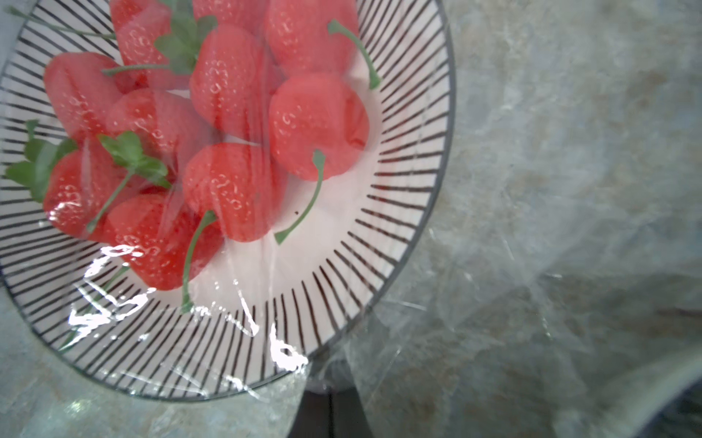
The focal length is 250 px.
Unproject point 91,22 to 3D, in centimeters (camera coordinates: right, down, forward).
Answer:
(-13.2, -10.0, 13.3)

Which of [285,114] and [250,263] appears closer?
[285,114]

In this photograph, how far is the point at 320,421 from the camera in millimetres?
60

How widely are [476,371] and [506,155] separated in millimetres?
92

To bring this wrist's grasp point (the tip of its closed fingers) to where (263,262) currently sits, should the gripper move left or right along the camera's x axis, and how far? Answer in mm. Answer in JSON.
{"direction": "left", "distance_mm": 35}

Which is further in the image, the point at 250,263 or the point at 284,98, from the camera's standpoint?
the point at 250,263

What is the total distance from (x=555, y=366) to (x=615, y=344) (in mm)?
24

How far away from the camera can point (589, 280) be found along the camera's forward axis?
0.339 feet

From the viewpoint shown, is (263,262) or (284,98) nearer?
(284,98)

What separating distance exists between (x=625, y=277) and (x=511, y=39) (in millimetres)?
112

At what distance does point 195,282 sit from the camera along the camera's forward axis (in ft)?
0.393

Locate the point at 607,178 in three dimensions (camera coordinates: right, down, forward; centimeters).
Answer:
(11.9, -1.7, 10.7)

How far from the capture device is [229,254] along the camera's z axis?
4.61 inches

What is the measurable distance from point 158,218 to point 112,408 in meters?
0.109

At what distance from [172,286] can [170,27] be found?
10.7cm

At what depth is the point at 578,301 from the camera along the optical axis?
4.05 inches

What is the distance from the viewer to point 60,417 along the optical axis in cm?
13.6

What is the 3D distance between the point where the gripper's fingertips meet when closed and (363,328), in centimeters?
1.9

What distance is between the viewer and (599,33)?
0.378 ft

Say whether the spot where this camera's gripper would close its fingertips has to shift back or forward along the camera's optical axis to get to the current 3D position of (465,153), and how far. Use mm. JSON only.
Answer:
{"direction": "forward", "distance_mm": 23}

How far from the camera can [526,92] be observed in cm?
11.7

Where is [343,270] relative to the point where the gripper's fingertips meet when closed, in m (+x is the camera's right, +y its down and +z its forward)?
(0.003, -0.029, 0.015)

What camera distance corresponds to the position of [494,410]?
0.336ft

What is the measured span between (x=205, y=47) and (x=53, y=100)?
0.247 feet

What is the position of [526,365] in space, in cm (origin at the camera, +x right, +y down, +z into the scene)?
(8.0, 5.7, 10.2)
